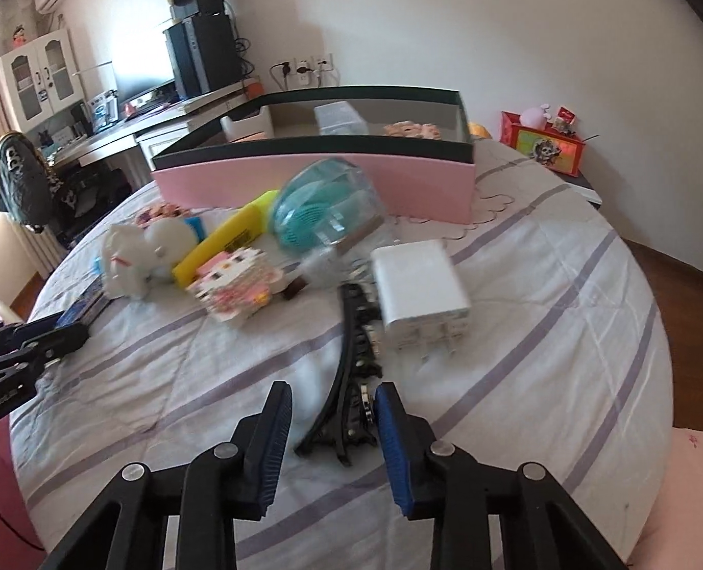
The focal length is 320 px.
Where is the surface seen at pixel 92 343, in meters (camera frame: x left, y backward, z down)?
(0.171, -0.153, 0.035)

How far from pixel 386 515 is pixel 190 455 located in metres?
0.084

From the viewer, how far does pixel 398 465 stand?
2.79 inches

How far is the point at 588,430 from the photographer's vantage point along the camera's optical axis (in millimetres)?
98

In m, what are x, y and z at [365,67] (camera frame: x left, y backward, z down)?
(-0.075, -1.125, -0.946)

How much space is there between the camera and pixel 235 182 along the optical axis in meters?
0.237

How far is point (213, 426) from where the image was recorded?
0.117 meters

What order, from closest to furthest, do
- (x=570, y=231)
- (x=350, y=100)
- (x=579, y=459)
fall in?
(x=579, y=459), (x=570, y=231), (x=350, y=100)

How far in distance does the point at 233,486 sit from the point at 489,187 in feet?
0.908

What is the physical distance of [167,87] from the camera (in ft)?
3.953

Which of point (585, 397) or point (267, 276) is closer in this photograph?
point (585, 397)

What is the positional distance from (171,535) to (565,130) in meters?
1.526

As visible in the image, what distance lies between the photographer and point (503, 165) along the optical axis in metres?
0.283

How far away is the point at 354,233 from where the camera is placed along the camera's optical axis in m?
0.171

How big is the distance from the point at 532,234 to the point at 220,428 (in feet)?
0.739

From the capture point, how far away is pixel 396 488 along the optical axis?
6.8 cm

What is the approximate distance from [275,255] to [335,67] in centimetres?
133.9

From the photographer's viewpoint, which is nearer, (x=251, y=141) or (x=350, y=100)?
(x=251, y=141)

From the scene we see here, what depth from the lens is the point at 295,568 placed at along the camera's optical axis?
0.241ft

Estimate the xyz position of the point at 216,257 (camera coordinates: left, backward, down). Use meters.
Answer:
(0.080, -0.176, -0.017)

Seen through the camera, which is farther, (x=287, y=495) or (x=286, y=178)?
(x=286, y=178)

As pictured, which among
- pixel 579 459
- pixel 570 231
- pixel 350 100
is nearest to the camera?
pixel 579 459

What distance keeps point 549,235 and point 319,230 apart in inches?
6.44
